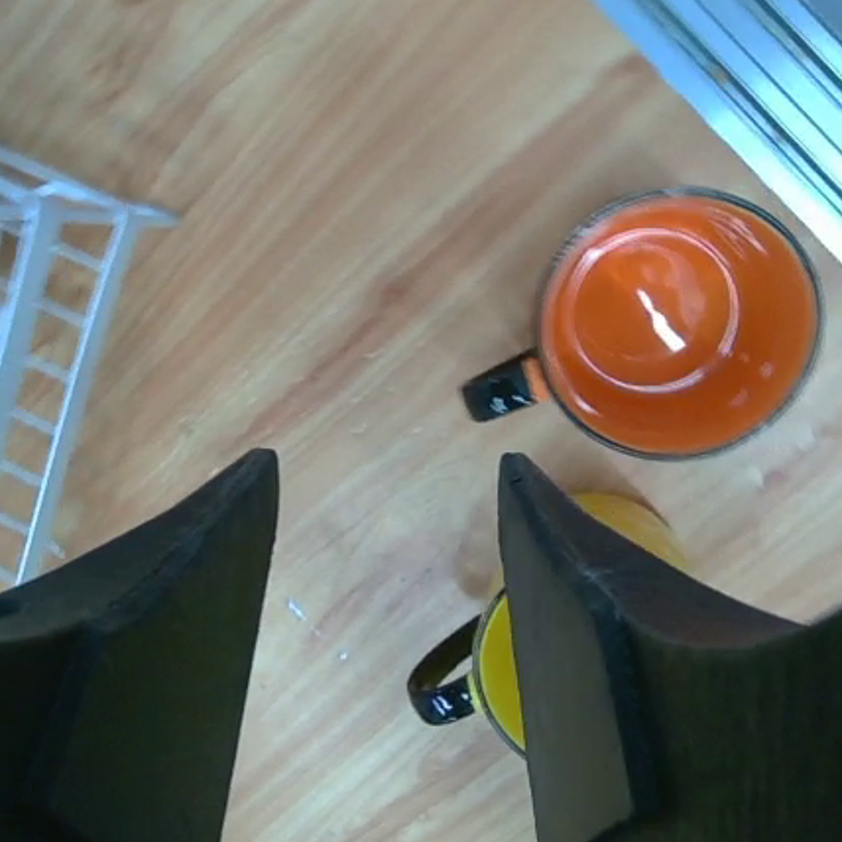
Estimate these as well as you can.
Measured across, the orange cup comes to 9 centimeters.
Measured from the camera, the orange cup is 32 centimeters away.
The yellow-green mug appears at a camera distance of 27 centimeters.
